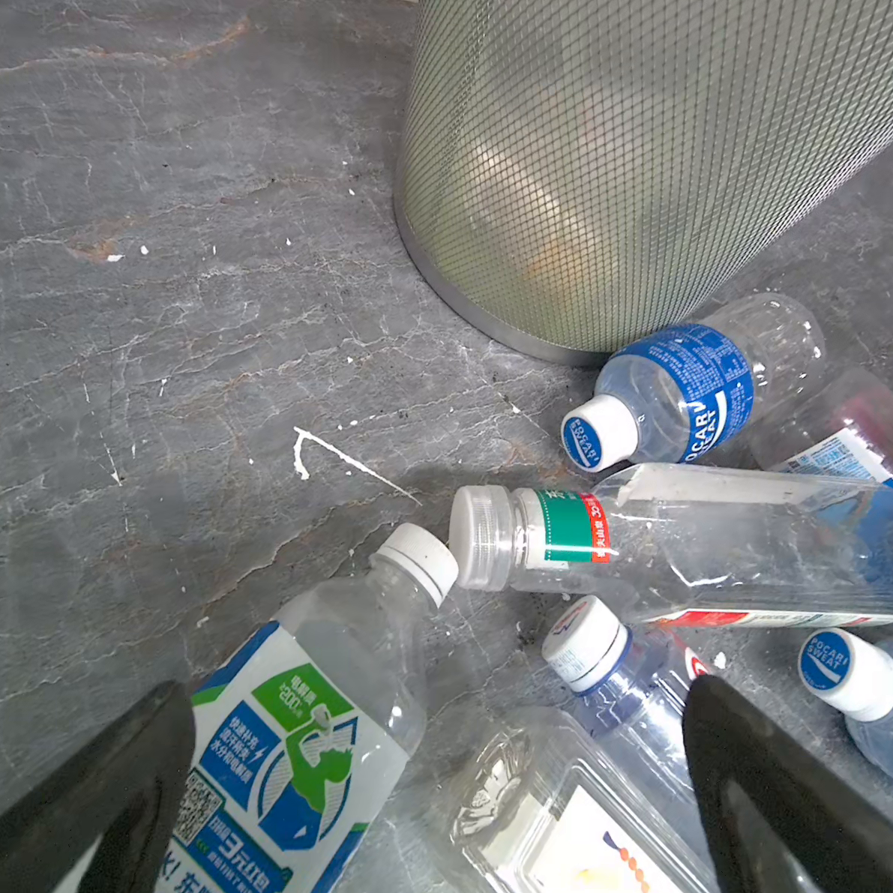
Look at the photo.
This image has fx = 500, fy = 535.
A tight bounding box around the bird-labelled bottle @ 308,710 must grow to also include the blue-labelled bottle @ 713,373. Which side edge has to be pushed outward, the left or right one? right
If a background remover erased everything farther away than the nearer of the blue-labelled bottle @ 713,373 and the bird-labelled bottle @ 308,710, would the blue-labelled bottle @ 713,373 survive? no
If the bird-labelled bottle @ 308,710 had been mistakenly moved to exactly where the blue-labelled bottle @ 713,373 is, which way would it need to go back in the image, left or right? left
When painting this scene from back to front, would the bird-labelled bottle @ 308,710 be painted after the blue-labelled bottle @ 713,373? yes
